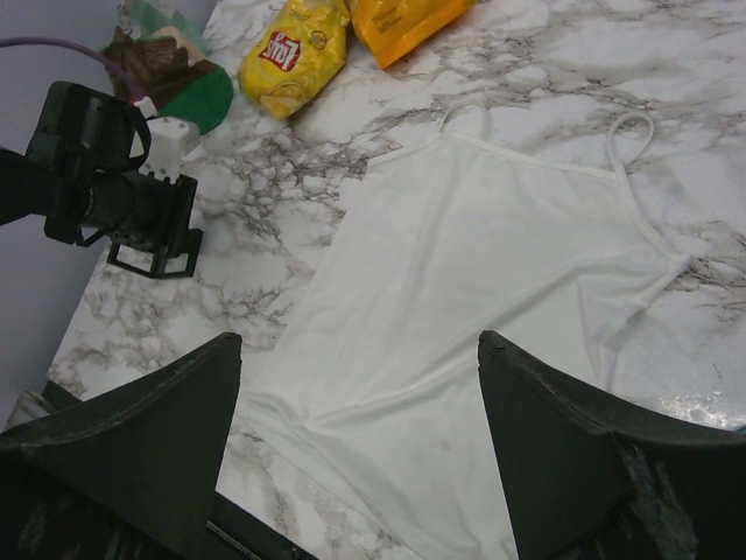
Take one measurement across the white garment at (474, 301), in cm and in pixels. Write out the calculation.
Real size ≈ 36.8 cm
Edges: (350, 505), (558, 165)
Size in pixels = √((558 - 350)² + (505 - 165)²) = 399 px
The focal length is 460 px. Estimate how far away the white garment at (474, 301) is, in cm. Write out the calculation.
Distance = focal length · real size / size in pixels = 460 · 36.8 / 399 = 42.4 cm
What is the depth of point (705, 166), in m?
0.368
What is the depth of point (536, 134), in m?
0.447
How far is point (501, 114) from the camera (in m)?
0.472
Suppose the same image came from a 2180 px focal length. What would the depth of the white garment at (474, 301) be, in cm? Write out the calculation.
Distance = focal length · real size / size in pixels = 2180 · 36.8 / 399 = 201.1 cm
